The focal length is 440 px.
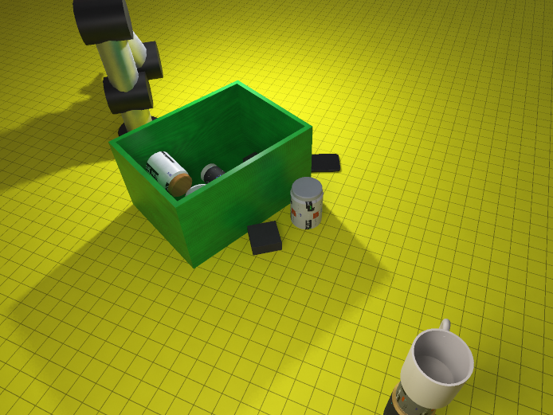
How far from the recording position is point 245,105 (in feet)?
4.10

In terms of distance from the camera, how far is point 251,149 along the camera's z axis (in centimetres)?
135.8

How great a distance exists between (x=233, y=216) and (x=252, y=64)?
2.903 feet

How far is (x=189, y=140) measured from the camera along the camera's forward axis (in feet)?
4.00

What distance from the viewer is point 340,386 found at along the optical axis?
2.821 feet

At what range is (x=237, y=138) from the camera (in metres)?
1.35

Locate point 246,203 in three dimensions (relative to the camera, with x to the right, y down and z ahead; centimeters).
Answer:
(-7.3, -1.0, 106.6)

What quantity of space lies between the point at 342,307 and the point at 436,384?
435 millimetres

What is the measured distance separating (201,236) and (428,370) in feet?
1.89

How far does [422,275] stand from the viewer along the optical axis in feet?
3.38

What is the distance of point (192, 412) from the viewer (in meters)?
0.84

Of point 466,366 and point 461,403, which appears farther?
point 461,403

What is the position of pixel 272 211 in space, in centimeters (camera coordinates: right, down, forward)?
(-1.2, 1.1, 116.4)

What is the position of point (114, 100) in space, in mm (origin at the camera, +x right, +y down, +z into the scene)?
(-468, -308, 1263)

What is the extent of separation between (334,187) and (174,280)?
51.1cm

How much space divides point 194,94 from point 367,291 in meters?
0.98

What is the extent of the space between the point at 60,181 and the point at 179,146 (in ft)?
1.29

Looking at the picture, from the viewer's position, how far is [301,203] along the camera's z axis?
41.89 inches

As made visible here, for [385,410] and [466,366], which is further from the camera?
[385,410]

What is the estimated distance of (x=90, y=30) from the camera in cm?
109.2
